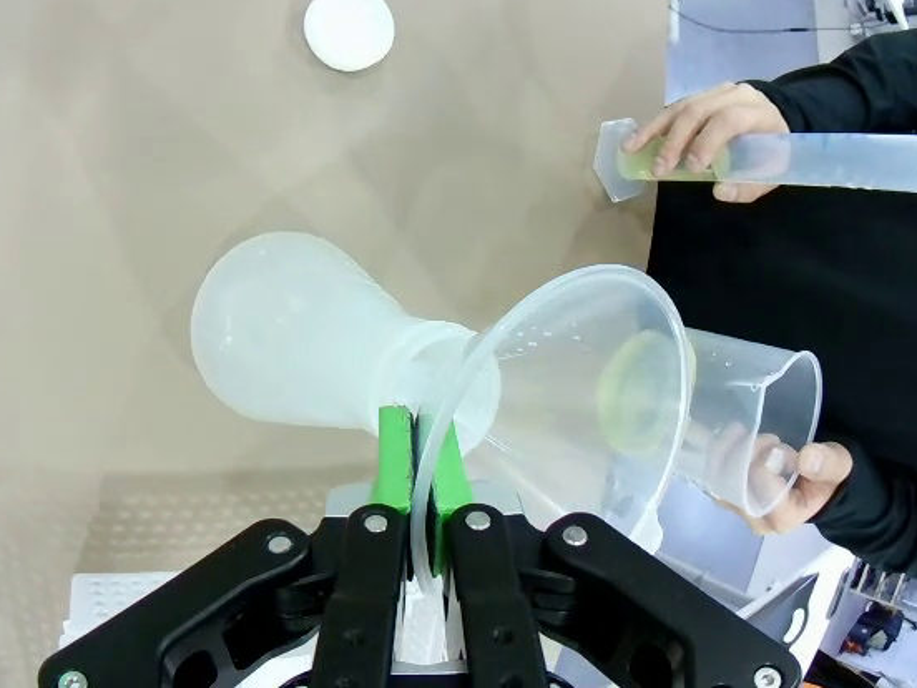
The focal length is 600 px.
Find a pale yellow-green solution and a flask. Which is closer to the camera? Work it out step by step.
Pale yellow-green solution: pixel (630, 391), depth ~ 16.4 cm
Flask: pixel (296, 348), depth ~ 33.5 cm
Compare the depths: 16.4 < 33.5
Answer: pale yellow-green solution
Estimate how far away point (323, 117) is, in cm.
33.5
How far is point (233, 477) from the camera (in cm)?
32.8
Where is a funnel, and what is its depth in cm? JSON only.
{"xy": [583, 373], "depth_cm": 16.7}
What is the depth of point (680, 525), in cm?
211.2
